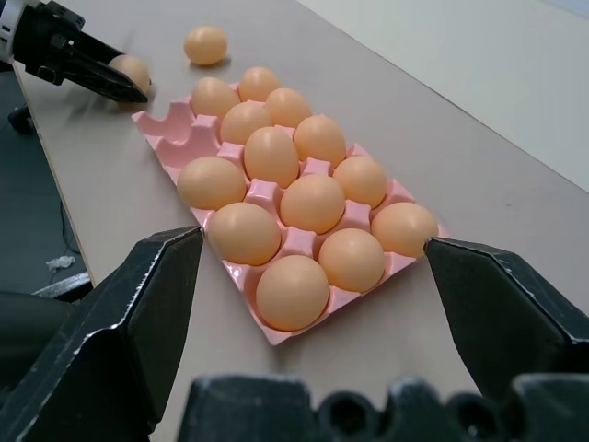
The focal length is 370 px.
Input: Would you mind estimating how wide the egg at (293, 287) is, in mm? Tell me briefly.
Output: The breadth of the egg at (293, 287) is about 42 mm.
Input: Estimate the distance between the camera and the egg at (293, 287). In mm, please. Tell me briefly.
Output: The egg at (293, 287) is at a depth of 191 mm.
